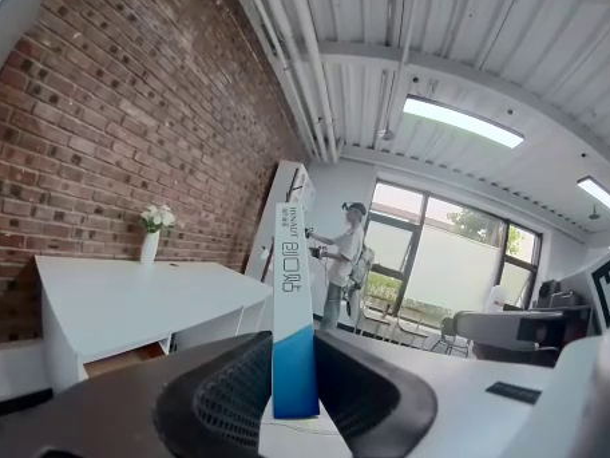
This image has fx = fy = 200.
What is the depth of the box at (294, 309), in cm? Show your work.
True size ≈ 2.0 cm
Opposite edges: (273, 311), (311, 309)
Size in pixels = √((311 − 273)² + (311 − 309)²) = 38 px
Distance = focal length × true size / size in pixels = 200 × 2.0 / 38 = 10.5 cm
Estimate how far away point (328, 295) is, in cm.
222.4
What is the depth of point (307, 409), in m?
0.078
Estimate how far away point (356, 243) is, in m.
2.140
